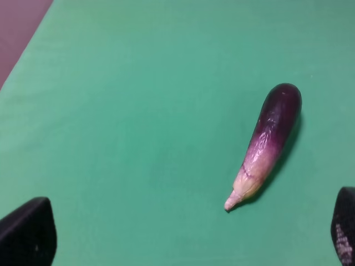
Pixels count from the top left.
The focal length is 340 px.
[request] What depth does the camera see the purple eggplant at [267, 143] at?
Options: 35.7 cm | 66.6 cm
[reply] 35.7 cm
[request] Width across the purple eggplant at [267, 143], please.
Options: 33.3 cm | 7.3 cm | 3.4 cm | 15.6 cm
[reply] 3.4 cm
